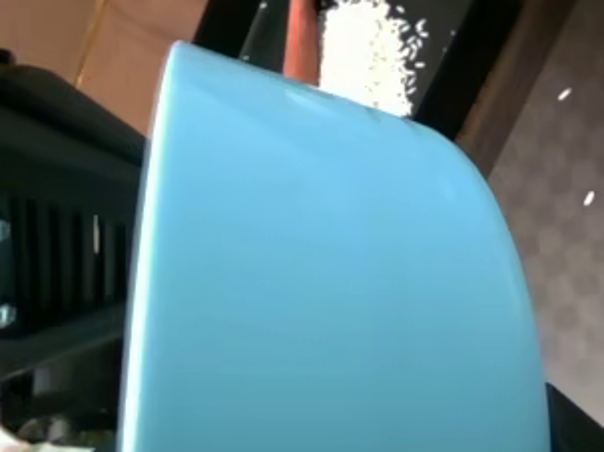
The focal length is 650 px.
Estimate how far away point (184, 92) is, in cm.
7.6
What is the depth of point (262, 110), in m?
0.079
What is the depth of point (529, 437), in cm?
7.2
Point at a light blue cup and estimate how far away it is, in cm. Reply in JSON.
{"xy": [333, 443], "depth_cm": 6.3}
